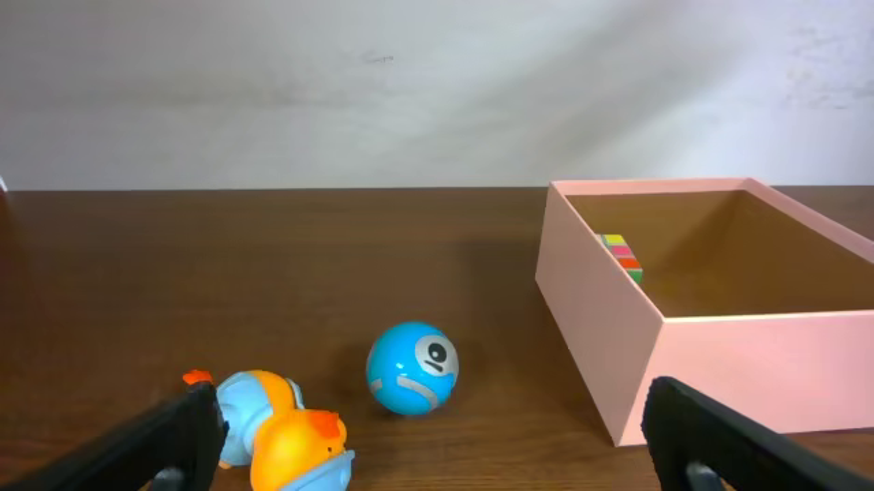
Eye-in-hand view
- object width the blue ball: 5.4 cm.
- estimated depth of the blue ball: 26.1 cm.
